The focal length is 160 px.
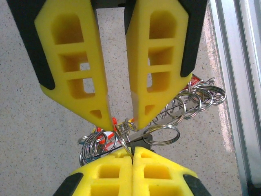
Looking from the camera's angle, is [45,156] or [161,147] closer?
[161,147]

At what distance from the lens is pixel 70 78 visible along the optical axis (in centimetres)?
6.4

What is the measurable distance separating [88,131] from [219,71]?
291mm

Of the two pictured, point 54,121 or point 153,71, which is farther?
point 54,121

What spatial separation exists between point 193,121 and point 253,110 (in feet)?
0.35

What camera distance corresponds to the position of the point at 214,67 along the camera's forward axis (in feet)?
0.97

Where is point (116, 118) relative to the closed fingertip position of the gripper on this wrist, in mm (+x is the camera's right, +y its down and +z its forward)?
(-31, 10, 241)

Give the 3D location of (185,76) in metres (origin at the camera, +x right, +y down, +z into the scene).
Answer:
(0.024, -0.009, 0.070)

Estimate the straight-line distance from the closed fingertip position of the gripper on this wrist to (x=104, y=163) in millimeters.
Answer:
26

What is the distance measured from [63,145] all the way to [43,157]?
0.06 metres

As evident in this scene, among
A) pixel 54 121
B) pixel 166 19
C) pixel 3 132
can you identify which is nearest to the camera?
pixel 166 19

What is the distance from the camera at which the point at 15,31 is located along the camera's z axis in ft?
1.22

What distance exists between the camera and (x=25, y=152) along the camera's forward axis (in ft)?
1.25

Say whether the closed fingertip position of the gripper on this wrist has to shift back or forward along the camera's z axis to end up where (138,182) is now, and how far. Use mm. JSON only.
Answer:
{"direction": "back", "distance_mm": 36}

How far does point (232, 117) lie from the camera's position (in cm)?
29.3

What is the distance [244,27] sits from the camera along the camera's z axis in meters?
0.28

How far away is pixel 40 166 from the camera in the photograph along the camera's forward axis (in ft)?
1.23

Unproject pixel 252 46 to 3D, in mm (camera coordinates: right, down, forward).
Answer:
(219, -92, 282)

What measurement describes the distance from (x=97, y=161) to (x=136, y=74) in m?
0.04

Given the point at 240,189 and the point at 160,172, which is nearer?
the point at 160,172

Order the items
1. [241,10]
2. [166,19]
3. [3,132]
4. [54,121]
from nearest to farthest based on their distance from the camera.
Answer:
[166,19] < [241,10] < [54,121] < [3,132]

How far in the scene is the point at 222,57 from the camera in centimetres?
29.3

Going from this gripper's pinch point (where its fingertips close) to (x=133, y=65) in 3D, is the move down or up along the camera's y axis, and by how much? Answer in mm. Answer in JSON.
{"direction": "up", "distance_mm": 49}

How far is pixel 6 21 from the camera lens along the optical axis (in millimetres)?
376

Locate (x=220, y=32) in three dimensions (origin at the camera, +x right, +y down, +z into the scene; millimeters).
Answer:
(168, -121, 292)

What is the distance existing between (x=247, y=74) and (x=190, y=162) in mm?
195

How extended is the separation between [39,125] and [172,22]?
0.40 m
